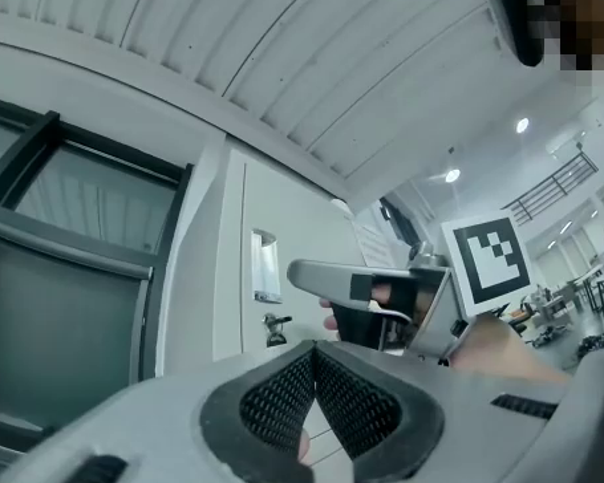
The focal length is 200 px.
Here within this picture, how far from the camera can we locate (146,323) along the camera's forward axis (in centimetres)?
61.4

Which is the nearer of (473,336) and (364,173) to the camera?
(473,336)

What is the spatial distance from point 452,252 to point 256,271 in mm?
214

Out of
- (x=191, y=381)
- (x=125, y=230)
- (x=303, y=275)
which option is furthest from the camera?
(x=125, y=230)

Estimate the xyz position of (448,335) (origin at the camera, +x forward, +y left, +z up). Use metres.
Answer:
(0.099, -0.089, -0.058)

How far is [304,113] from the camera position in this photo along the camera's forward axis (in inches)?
48.82

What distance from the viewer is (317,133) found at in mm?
1376

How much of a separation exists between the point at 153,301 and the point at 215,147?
797 mm

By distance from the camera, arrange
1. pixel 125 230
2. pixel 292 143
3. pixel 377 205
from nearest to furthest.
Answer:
pixel 125 230
pixel 292 143
pixel 377 205

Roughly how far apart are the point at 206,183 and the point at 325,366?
0.919 m

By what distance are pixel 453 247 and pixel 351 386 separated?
103 millimetres

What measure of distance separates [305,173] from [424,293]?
1.434 meters

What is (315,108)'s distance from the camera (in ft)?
3.978

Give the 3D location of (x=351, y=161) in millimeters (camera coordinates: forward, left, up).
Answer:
(1617, -416, 690)

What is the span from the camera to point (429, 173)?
414.7 centimetres

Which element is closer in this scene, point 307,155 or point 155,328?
point 155,328

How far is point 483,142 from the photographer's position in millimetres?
3326

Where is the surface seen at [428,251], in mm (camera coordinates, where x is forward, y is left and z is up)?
(158, -111, -9)

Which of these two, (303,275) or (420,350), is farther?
(303,275)

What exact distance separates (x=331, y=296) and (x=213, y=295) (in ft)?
0.431

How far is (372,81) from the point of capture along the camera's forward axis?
1.071m

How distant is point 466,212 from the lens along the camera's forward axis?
419.1 centimetres

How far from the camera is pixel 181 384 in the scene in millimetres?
62
